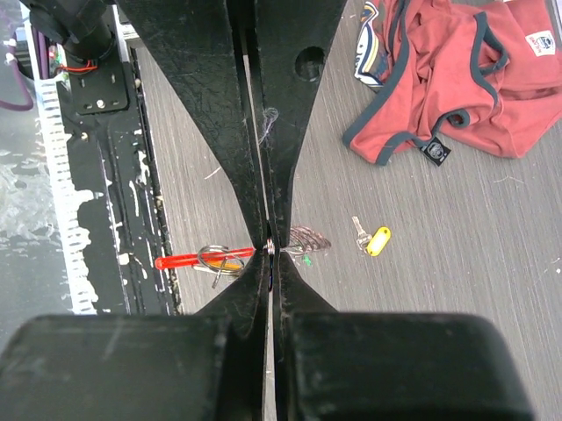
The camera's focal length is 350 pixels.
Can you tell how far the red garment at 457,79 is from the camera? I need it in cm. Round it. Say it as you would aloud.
Fifty centimetres.
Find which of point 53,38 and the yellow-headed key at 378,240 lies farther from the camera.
The yellow-headed key at 378,240.
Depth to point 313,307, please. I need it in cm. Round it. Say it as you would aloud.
Eight centimetres.
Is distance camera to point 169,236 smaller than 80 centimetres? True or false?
True.
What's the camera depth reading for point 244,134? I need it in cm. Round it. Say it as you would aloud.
Ten centimetres.
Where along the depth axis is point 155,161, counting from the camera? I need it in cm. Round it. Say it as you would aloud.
Forty-eight centimetres.
